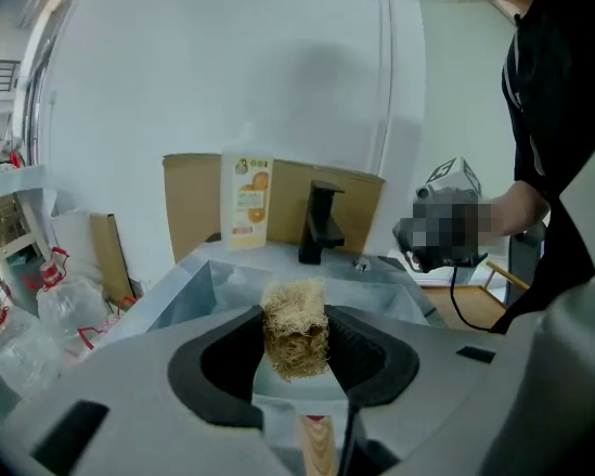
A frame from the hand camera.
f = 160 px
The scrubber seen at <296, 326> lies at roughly 3.3 inches from the camera.
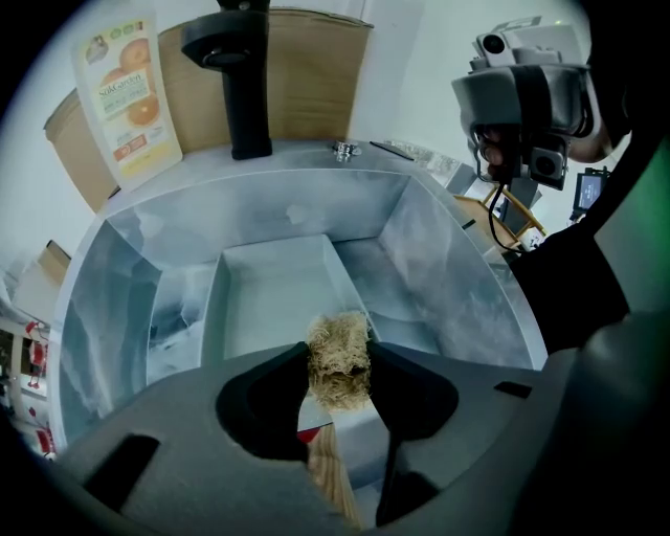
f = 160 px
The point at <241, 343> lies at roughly 6.3 inches from the camera.
